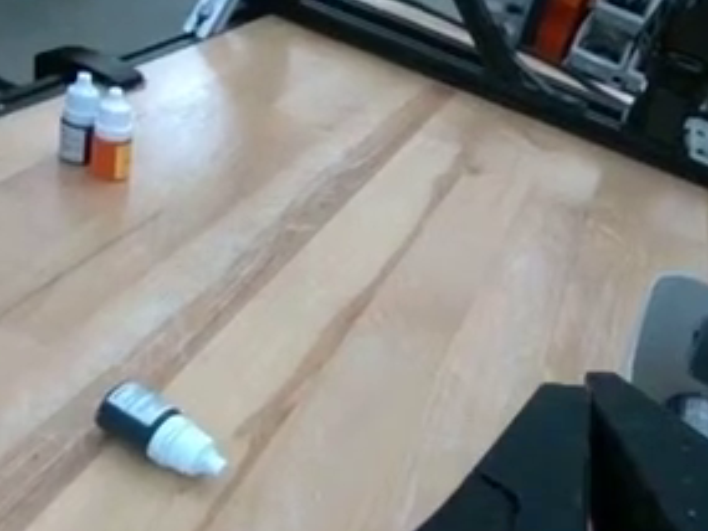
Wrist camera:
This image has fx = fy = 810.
The z-distance from the camera to the loose bottles at (165, 430) is 295 mm.
The point at (619, 204) and the loose bottles at (165, 430) sit about 403 mm from each other.
When the point at (108, 1) and the point at (627, 487) are compared by camera distance, the farther is the point at (108, 1).
The camera's distance to the point at (28, 8) comes out to 2680 mm.
The camera sees the point at (619, 204) at a depth of 583 mm.
The distance from the camera to the point at (480, 115) is 662 mm.
